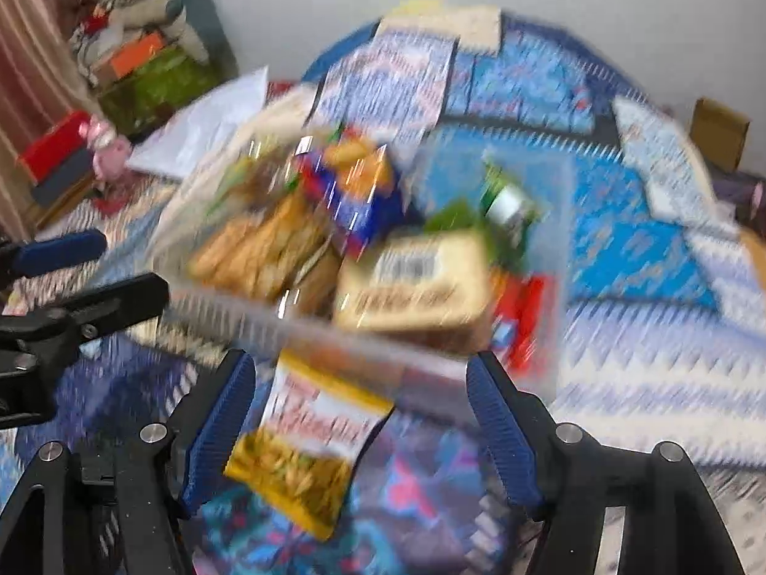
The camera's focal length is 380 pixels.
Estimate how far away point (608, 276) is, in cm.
22.2
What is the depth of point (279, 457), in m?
0.161
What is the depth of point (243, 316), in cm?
18.6
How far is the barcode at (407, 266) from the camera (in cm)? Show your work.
True size: about 3.1 cm
Opposite edges: (375, 268), (438, 265)
Apparent size = sqrt((438 - 375)^2 + (268 - 265)^2) = 63 px
Distance = focal length * true size / apparent size = 380 * 3.1 / 63 = 18.7 cm
